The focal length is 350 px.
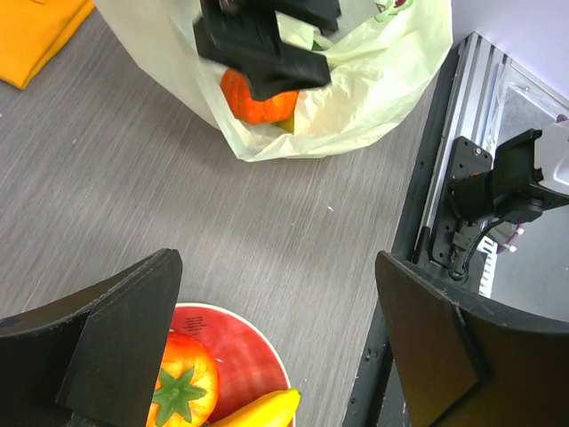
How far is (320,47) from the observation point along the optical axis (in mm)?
379

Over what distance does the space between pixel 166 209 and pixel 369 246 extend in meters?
0.24

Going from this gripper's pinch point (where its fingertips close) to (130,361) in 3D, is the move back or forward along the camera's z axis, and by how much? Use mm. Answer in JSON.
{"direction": "back", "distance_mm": 50}

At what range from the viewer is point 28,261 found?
30.5cm

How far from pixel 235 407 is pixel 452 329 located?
0.30 meters

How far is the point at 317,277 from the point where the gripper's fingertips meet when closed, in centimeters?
25.8

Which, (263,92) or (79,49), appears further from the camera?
(79,49)

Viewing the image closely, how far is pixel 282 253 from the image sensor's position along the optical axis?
0.39m

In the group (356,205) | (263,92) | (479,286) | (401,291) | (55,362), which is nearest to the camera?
(55,362)

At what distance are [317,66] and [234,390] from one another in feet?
0.97

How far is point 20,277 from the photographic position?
0.30m

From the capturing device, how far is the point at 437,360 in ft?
0.30

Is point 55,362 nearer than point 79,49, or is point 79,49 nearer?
point 55,362

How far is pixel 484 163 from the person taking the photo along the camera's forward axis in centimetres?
51.9

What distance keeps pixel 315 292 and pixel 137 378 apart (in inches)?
11.92

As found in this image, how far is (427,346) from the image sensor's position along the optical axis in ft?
0.32

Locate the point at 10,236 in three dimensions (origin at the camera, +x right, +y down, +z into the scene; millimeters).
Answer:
(-242, 18, 303)

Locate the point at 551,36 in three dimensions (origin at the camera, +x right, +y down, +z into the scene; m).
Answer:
(0.427, -0.286, 0.554)

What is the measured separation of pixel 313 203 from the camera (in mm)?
416

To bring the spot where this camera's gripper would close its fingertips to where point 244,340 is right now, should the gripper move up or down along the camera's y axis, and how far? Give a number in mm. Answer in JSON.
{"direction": "down", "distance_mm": 102}

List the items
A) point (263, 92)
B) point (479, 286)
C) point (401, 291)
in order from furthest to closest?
point (479, 286)
point (263, 92)
point (401, 291)

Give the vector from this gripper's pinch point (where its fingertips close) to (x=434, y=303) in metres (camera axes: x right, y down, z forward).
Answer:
(0.043, 0.005, -0.057)

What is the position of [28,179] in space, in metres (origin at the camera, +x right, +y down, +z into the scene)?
(-0.236, -0.033, 0.317)

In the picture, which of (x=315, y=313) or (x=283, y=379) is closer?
(x=283, y=379)

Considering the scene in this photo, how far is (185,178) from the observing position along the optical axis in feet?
1.21

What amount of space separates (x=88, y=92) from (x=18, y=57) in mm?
60

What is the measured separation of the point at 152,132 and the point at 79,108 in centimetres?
7.1
